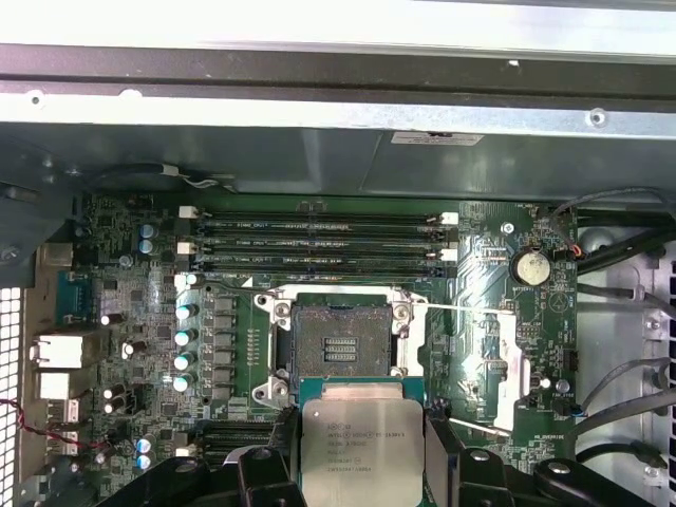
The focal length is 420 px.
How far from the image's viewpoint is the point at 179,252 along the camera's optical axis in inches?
9.15

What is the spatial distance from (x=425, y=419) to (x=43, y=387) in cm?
20.0

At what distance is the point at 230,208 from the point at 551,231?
0.20 meters

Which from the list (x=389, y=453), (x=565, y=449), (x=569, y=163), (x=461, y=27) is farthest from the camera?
(x=461, y=27)

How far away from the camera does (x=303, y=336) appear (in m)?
0.25

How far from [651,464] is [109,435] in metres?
0.32

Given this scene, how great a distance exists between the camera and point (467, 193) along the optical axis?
244 millimetres

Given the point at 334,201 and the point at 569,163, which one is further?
the point at 334,201

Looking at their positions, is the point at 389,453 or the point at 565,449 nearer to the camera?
the point at 389,453

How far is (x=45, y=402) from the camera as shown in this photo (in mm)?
228

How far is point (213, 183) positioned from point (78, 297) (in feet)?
0.34

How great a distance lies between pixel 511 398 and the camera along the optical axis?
0.20 metres

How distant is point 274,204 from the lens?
252 mm

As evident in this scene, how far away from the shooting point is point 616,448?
255 millimetres

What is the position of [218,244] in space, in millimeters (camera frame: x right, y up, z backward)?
(-70, 9, -248)

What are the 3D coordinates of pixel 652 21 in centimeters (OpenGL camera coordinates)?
(20.5, 15.4, -27.0)

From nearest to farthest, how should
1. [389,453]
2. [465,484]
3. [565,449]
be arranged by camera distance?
1. [465,484]
2. [389,453]
3. [565,449]

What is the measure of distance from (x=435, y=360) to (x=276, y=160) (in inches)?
5.97

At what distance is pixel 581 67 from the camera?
0.333 feet

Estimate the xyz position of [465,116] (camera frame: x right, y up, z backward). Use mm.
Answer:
(31, 35, -102)

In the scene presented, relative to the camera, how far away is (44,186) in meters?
0.18

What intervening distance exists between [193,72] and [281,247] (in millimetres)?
154

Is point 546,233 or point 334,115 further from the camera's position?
point 546,233
